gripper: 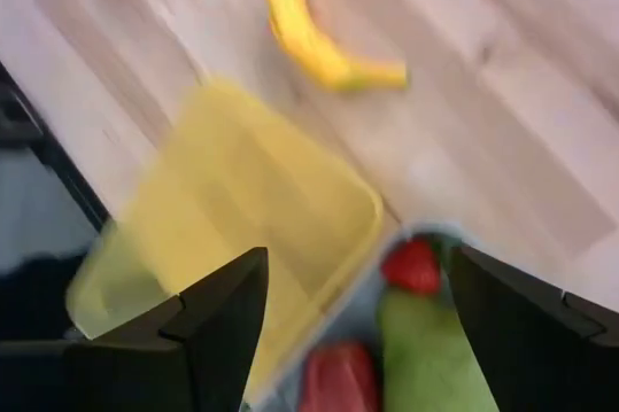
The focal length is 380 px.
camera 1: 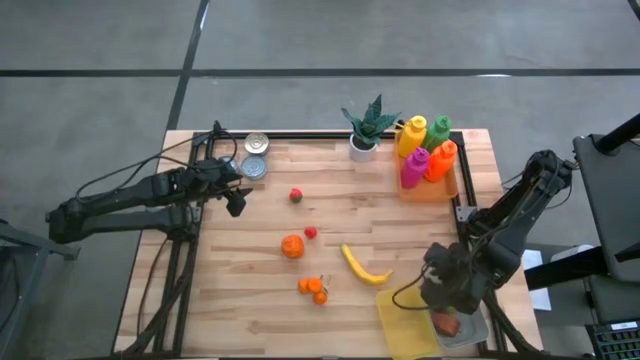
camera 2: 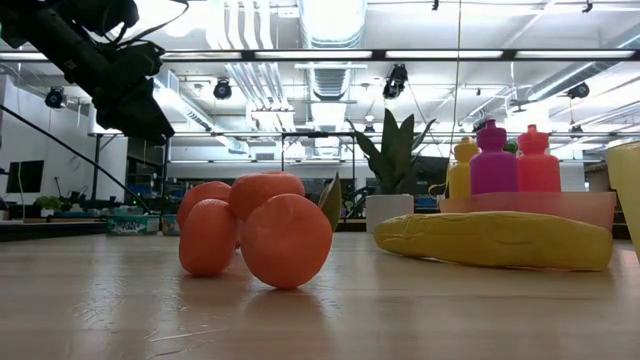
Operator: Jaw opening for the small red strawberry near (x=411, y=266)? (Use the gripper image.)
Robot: roughly 1.3 inches
